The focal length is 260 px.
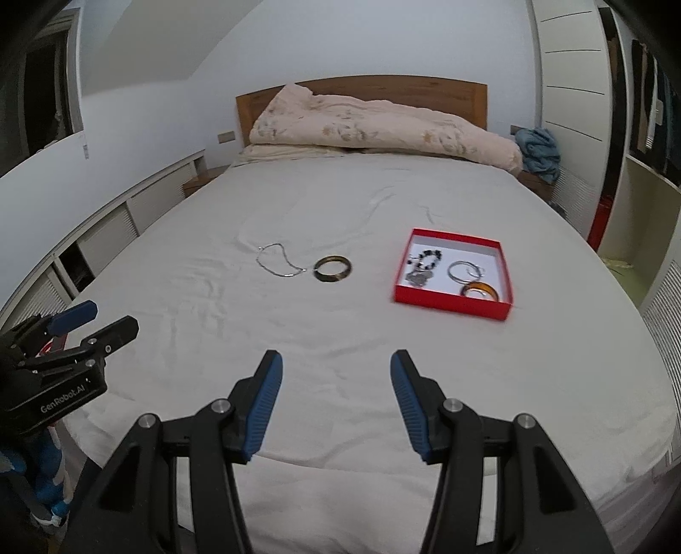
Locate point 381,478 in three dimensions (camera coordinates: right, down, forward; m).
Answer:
(0.047, 0.204, 0.222)

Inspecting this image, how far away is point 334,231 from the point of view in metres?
0.632

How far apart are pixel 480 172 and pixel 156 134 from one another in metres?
2.024

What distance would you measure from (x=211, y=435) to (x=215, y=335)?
0.382 m

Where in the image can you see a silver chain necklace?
(279, 261)

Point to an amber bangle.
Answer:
[480, 288]

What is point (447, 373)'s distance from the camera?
314 mm

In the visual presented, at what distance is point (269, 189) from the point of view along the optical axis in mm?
964

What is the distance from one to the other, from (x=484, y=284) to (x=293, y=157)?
4.330 ft

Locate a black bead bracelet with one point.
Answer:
(428, 257)

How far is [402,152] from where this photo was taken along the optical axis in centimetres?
127.7

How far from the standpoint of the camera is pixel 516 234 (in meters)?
0.574

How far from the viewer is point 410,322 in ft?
1.283

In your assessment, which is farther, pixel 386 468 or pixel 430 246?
pixel 430 246

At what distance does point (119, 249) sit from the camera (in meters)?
1.182

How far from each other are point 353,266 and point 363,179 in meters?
0.570

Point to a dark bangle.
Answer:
[333,269]

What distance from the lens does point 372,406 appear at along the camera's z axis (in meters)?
0.294

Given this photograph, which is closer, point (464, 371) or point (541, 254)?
point (464, 371)

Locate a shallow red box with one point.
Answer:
[451, 304]

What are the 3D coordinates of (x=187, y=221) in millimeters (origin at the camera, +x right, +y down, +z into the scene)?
(-556, -242, 836)
